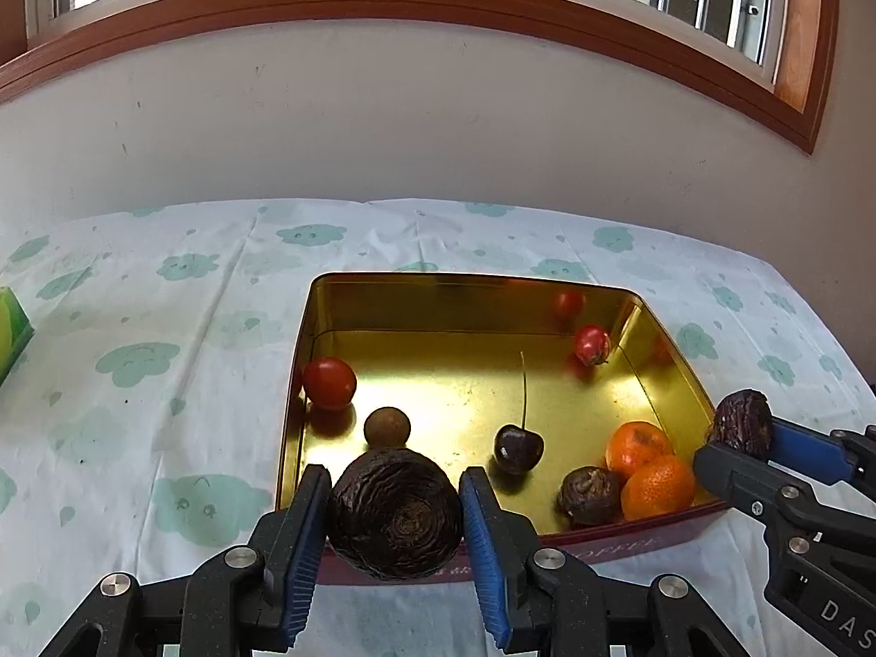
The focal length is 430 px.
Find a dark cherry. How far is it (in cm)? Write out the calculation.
Position in the image: (520, 448)
Edges: (508, 472), (525, 429)
Apparent size = sqrt((525 - 508)^2 + (472 - 429)^2) = 46 px
Actual size: about 2.4 cm
Distance from the camera = focal length * actual size / apparent size = 430 * 2.4 / 46 = 22.4 cm
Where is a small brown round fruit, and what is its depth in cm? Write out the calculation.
Position in the image: (384, 427)
Edges: (364, 426), (410, 426)
Apparent size = 410 - 364 = 46 px
Actual size: about 2.4 cm
Distance from the camera = focal length * actual size / apparent size = 430 * 2.4 / 46 = 22.4 cm
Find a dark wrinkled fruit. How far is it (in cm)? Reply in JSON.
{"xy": [392, 514], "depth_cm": 10.4}
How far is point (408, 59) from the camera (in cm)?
44.8
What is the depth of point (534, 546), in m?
0.082
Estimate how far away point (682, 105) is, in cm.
45.4
